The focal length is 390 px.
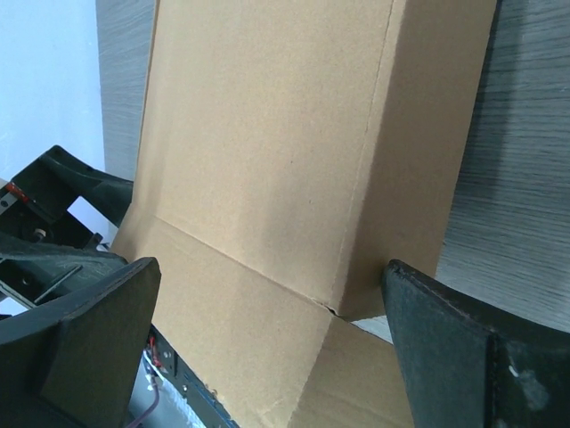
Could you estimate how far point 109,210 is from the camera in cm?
37.3

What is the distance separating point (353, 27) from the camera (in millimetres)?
144

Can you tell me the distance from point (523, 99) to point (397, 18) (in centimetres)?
8.6

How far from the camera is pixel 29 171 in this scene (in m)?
0.342

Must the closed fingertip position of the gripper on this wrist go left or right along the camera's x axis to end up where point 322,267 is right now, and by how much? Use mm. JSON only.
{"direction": "right", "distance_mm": 21}

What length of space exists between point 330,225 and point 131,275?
7.1 cm

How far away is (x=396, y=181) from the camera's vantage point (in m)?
0.141

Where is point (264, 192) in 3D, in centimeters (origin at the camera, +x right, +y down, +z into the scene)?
(-1.0, -1.0, 17.7)

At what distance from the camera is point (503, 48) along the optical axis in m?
0.180

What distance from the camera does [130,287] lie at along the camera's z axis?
11.9 centimetres

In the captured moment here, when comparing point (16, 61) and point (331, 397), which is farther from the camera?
point (16, 61)

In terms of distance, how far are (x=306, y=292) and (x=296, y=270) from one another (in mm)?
10

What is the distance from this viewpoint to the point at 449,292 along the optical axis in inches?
4.15

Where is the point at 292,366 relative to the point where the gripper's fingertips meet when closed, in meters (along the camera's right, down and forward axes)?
(0.010, 0.040, 0.003)

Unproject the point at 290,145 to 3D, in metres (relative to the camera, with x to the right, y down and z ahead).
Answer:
(0.002, -0.029, 0.166)

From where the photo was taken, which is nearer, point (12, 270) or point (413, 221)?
point (413, 221)

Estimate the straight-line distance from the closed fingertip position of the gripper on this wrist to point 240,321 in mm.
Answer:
46

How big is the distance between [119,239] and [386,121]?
0.254 m

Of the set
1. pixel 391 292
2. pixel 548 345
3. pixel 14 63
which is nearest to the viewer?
pixel 548 345

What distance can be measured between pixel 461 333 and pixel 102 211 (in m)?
0.364

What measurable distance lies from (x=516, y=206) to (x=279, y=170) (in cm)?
11.3

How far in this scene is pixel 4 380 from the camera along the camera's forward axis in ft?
0.209

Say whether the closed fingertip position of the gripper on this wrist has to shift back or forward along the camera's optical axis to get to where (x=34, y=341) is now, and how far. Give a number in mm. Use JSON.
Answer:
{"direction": "back", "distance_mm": 77}

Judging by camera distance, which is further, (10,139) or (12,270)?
(10,139)

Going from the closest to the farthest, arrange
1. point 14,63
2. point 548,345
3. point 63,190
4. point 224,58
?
point 548,345 < point 224,58 < point 63,190 < point 14,63

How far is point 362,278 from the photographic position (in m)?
0.141

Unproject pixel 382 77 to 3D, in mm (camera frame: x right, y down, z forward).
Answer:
(33, -47, 132)
